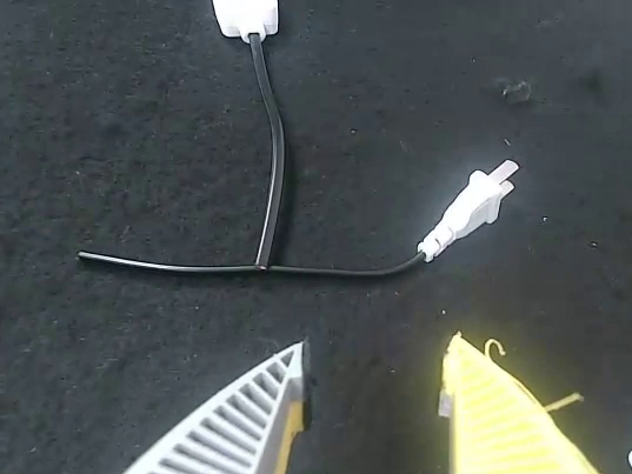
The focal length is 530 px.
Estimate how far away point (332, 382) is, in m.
0.185
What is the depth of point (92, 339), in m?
0.182
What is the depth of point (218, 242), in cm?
20.8
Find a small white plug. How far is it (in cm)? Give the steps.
Pixel: (474, 208)
Edge pixels: (442, 251), (510, 161)
Size in the image = √((510 - 442)² + (251 - 161)²) = 113 px
True size ≈ 4.7 cm
Depth = focal length × true size / size in the image = 530 × 4.7 / 113 = 22.0 cm
